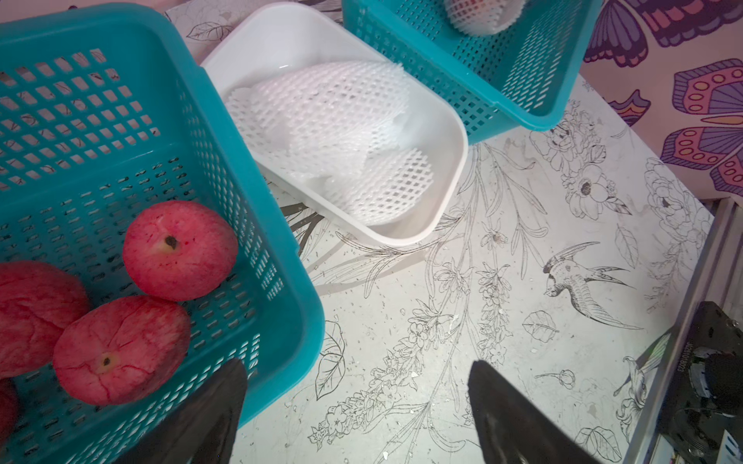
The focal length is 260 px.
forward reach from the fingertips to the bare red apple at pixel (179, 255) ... 3 in
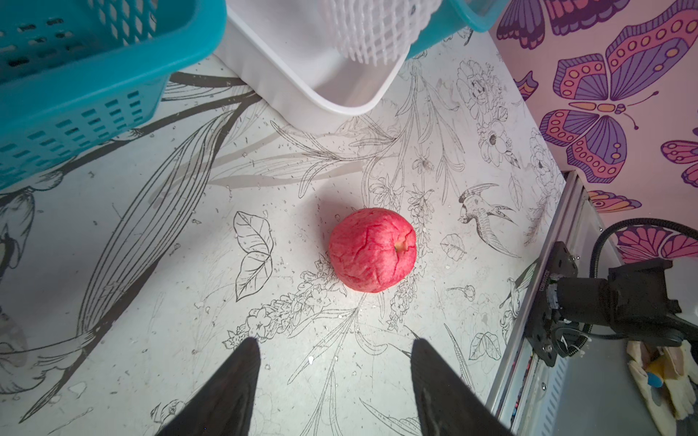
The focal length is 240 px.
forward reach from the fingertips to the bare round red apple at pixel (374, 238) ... 4 in
